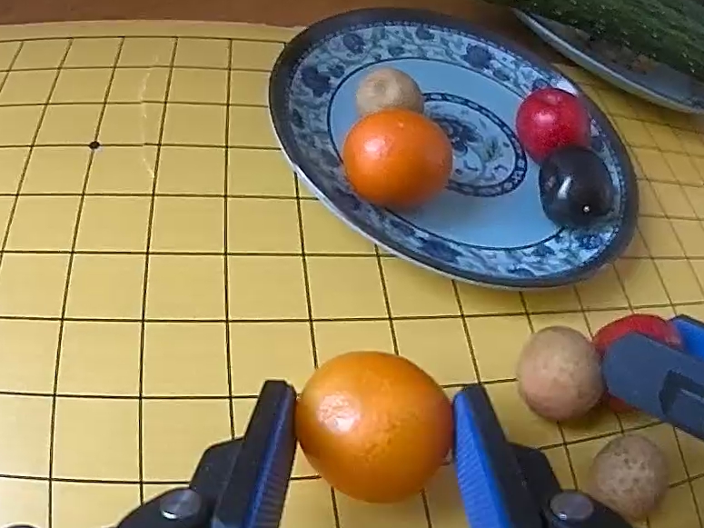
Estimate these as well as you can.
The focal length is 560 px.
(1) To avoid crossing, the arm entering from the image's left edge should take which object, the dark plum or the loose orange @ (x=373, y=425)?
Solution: the loose orange
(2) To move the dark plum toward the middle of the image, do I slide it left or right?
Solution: left
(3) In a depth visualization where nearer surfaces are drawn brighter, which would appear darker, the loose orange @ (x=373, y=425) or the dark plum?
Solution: the dark plum
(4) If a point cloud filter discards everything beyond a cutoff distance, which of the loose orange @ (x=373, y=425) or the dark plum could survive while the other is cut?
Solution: the loose orange
